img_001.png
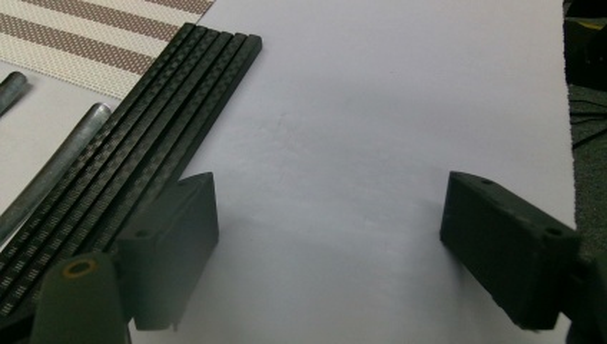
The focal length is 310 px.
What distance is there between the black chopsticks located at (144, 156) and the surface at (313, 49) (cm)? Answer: approx 8.7 cm
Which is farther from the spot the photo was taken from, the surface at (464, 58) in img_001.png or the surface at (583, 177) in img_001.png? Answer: The surface at (583, 177) in img_001.png.
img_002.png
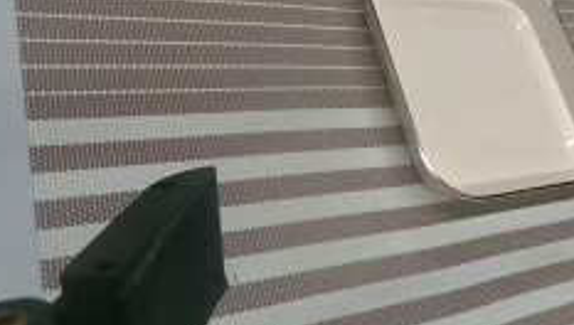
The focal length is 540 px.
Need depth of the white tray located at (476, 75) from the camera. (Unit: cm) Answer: 32.0 cm, roughly.
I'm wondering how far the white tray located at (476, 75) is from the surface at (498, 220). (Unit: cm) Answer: It's about 9.4 cm.
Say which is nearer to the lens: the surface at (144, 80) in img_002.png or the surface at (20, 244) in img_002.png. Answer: The closer one is the surface at (20, 244) in img_002.png.
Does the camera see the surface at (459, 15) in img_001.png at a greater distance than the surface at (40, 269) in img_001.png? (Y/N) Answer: Y
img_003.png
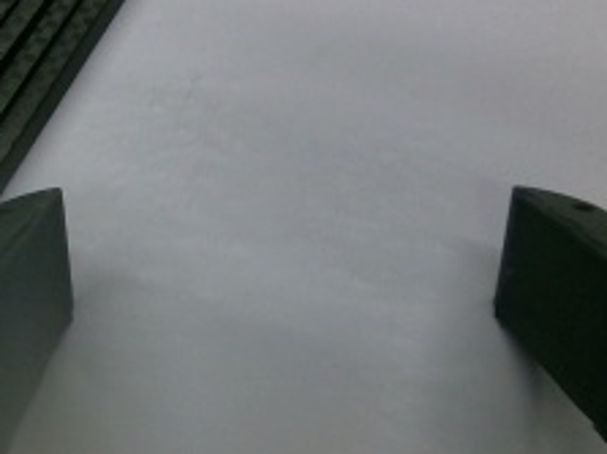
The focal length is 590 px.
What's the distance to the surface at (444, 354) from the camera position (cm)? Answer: It's 10.4 cm away.
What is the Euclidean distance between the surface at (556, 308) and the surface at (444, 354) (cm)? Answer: 2.7 cm
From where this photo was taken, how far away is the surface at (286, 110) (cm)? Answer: I'd say 12.2 cm.
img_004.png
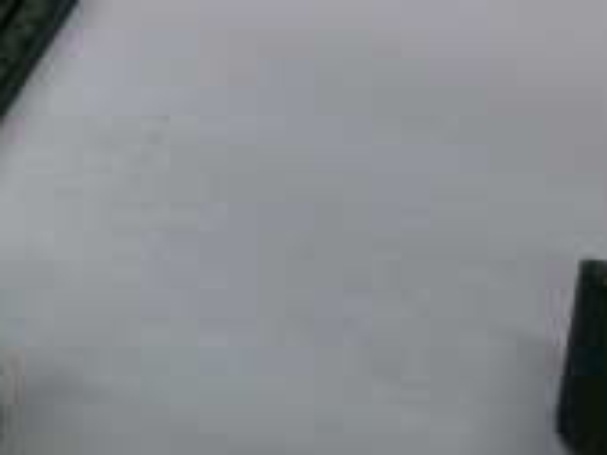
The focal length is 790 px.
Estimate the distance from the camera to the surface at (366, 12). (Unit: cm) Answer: Roughly 14.2 cm.
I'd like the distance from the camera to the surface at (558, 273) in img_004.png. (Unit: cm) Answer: It's roughly 11.9 cm from the lens.
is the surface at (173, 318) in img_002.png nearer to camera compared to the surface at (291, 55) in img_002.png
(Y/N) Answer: Y
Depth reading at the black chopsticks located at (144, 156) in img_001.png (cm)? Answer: I'd say 11.2 cm.
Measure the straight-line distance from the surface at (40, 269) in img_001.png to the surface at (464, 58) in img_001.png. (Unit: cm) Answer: Approximately 18.1 cm.
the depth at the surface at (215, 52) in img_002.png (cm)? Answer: Looks like 26.5 cm.
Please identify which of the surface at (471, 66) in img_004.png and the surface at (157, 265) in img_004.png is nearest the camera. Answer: The nearer one is the surface at (157, 265) in img_004.png.
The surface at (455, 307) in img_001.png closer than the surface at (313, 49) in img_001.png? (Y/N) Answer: Y
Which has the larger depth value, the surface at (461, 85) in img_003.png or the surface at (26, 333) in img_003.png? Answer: I think the surface at (461, 85) in img_003.png.
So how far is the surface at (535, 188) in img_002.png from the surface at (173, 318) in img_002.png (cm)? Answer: About 24.8 cm.
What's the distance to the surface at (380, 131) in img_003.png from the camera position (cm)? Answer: Approximately 12.2 cm.
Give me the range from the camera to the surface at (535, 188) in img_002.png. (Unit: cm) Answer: The surface at (535, 188) in img_002.png sits about 27.6 cm away.
